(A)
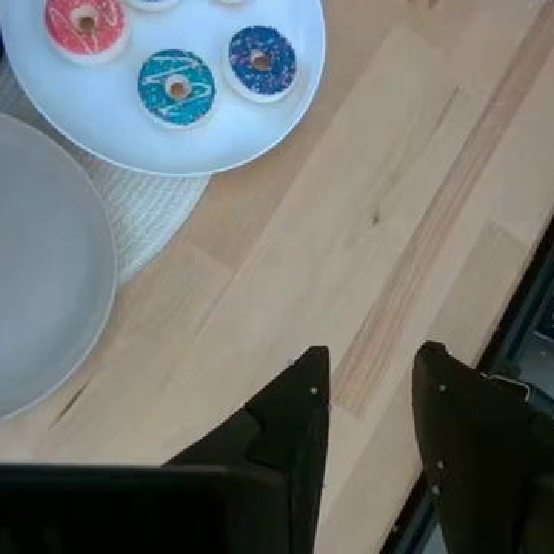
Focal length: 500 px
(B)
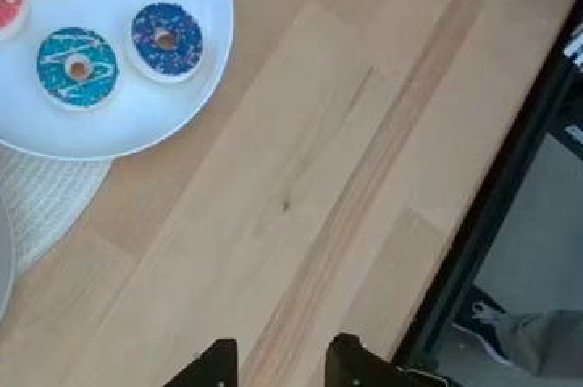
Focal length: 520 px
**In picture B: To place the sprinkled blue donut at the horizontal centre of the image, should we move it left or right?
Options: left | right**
right

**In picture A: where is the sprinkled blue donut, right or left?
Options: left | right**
left

